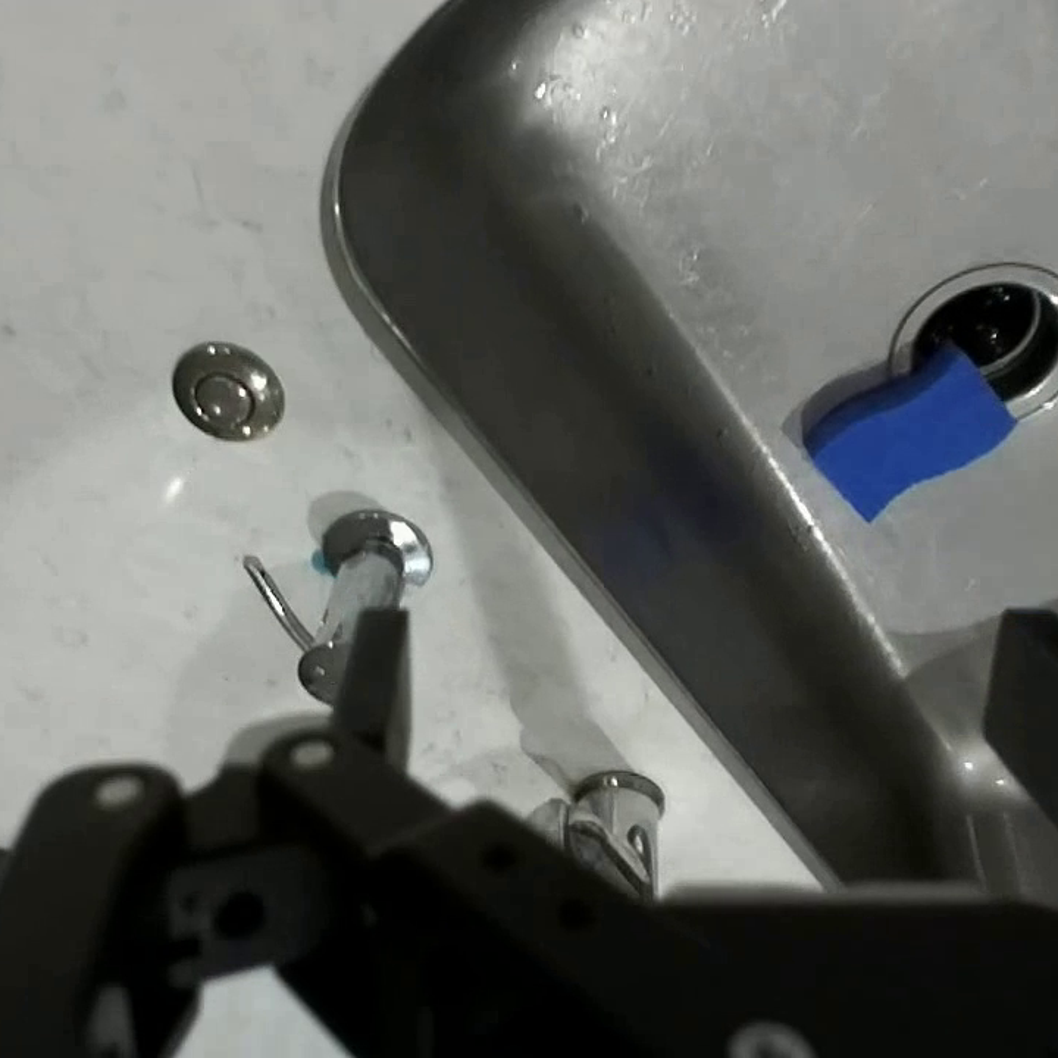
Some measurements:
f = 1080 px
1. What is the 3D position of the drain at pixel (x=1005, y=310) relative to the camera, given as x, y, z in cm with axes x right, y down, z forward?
(31.6, -13.7, 66.7)
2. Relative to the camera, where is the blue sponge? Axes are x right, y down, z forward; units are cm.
(27.1, -6.9, 68.5)
